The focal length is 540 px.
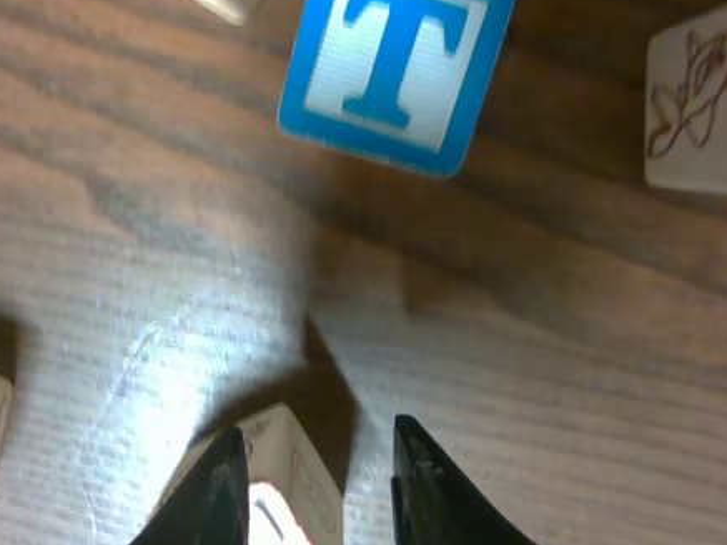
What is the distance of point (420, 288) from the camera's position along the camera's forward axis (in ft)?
0.397

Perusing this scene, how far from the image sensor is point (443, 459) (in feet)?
0.257

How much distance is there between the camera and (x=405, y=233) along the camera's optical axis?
119mm

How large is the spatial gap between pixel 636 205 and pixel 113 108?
0.113m

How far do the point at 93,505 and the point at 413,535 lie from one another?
9.3cm

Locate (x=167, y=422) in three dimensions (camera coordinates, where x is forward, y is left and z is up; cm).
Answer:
(12.6, 4.8, -3.6)

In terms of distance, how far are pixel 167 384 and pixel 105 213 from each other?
42 millimetres

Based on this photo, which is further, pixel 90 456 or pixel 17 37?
pixel 90 456

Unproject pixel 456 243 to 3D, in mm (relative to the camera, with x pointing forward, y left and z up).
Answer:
(119, -20, 6)

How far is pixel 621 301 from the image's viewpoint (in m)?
0.123

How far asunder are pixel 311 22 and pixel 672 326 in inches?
3.92

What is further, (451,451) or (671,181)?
(451,451)

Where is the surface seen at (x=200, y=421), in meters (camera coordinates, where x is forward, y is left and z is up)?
(0.126, 0.039, -0.036)

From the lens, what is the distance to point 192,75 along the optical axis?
0.361 feet

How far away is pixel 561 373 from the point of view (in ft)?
0.414

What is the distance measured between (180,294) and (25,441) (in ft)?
0.187

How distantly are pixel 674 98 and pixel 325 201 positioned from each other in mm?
68

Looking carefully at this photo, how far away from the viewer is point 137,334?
0.398ft

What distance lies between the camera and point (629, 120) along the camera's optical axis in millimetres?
115

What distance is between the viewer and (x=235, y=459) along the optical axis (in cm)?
8.1
